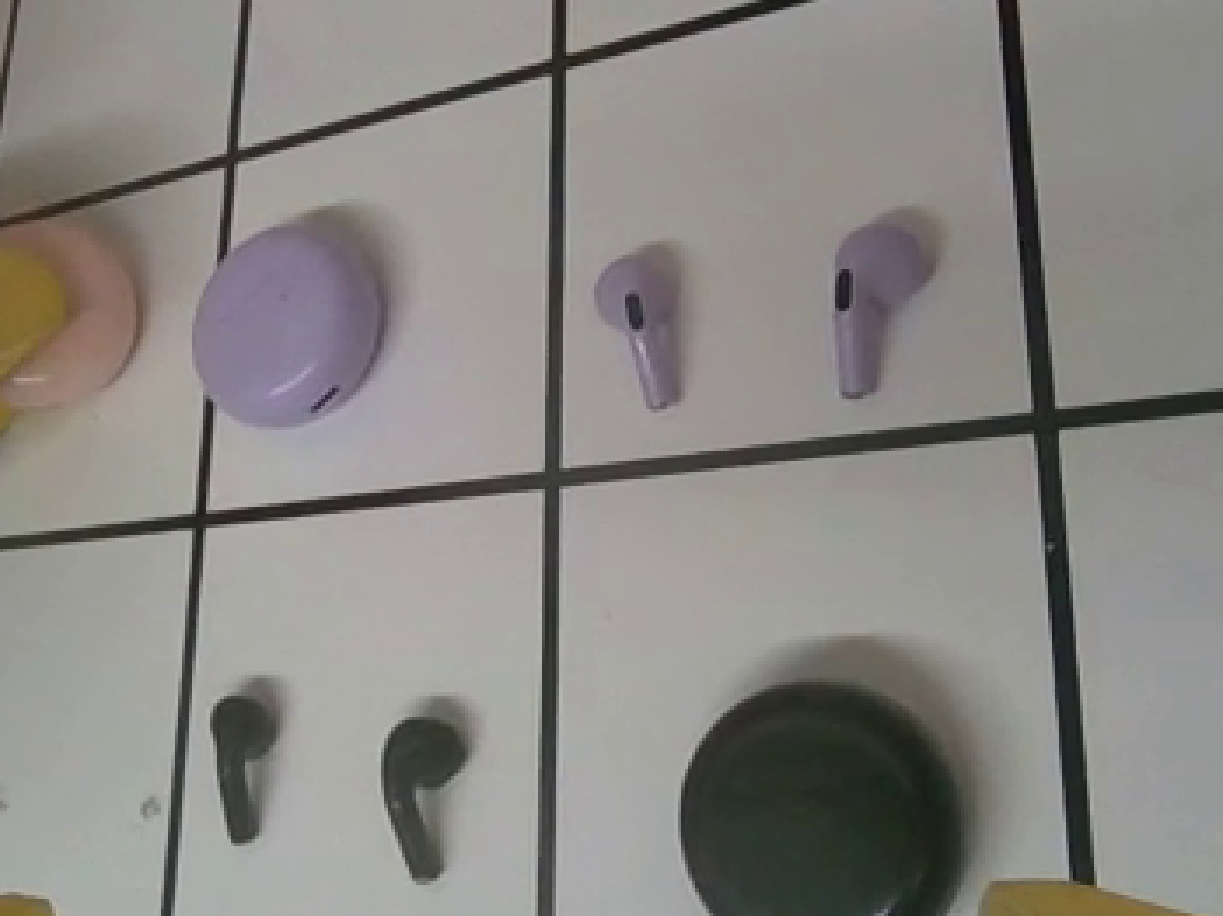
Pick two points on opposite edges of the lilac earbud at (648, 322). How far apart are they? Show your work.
True size: about 2.7 cm
Endpoints: (616, 260), (676, 375)
Size in pixels = sqrt((676 - 616)^2 + (375 - 260)^2) = 130 px
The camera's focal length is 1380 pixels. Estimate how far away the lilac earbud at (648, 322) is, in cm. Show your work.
Distance from the camera = focal length * true size / size in pixels = 1380 * 2.7 / 130 = 28.7 cm
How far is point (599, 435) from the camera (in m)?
0.293
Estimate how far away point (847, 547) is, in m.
0.259
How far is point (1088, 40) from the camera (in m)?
0.259
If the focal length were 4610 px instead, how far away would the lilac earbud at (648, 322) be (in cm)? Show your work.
Distance from the camera = focal length * true size / size in pixels = 4610 * 2.7 / 130 = 95.7 cm
